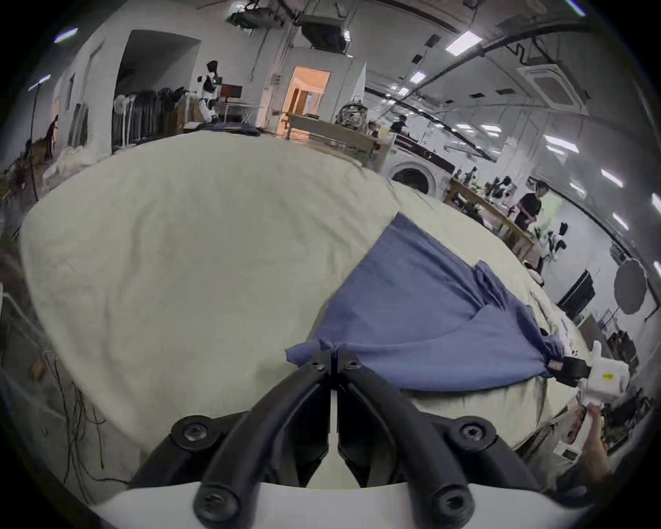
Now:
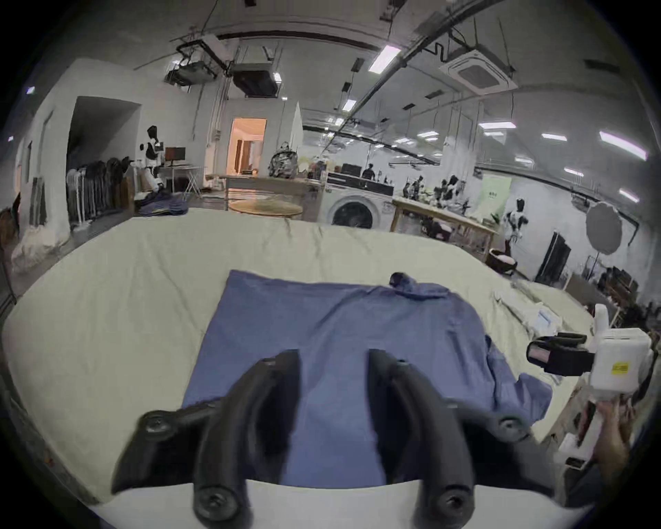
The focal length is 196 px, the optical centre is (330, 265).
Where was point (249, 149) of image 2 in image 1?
[305, 100]
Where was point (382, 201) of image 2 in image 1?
[441, 176]
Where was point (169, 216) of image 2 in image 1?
[240, 135]
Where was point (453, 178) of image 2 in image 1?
[507, 179]
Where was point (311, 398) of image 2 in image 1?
[414, 300]
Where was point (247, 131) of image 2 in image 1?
[306, 81]
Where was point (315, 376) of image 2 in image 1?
[414, 284]
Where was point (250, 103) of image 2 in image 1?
[314, 55]
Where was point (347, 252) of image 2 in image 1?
[417, 206]
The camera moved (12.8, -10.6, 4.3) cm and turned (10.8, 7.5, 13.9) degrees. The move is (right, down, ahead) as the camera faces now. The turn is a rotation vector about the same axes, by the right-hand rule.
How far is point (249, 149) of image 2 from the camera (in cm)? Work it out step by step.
In image 1: (305, 100)
Lens distortion: too large to triangulate
Depth by eye ≈ 518.8 cm
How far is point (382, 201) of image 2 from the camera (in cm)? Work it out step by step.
In image 1: (441, 176)
Lens distortion: too large to triangulate
Depth by eye ≈ 154.3 cm
